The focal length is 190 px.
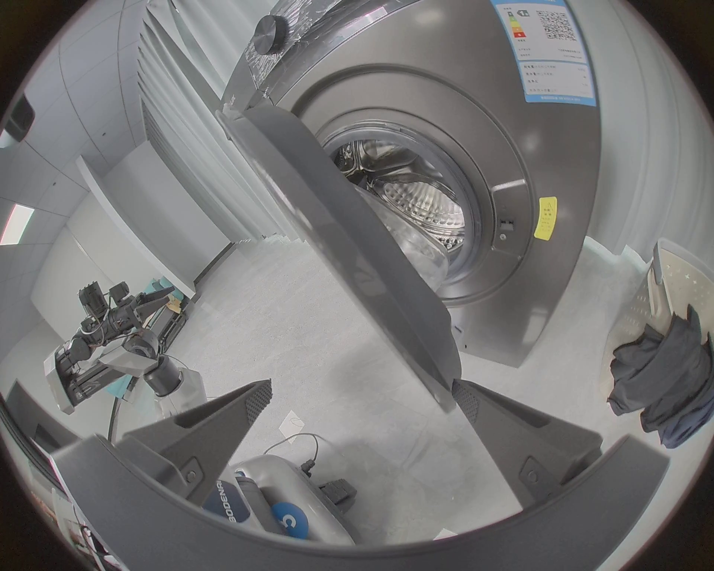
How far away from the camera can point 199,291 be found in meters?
2.390

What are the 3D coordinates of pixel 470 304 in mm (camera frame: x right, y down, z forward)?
(216, 37, 335)

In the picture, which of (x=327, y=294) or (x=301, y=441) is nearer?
(x=301, y=441)

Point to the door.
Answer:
(349, 245)

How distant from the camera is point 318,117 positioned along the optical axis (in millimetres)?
213

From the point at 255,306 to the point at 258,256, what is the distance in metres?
0.985

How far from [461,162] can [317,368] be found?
0.794 metres

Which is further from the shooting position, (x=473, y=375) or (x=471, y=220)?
(x=473, y=375)

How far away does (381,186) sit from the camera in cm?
59.9

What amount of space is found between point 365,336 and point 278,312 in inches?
25.56

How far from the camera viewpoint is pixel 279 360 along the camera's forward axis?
87.1cm

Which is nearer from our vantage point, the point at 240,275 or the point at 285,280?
the point at 285,280

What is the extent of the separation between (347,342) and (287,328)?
41.2cm

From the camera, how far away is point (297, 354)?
84.4cm

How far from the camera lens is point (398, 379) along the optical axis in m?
0.581

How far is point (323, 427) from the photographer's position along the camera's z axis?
563mm

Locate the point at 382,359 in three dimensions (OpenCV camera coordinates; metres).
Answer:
(0.090, 0.261, 0.655)

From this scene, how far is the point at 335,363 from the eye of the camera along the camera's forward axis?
727mm
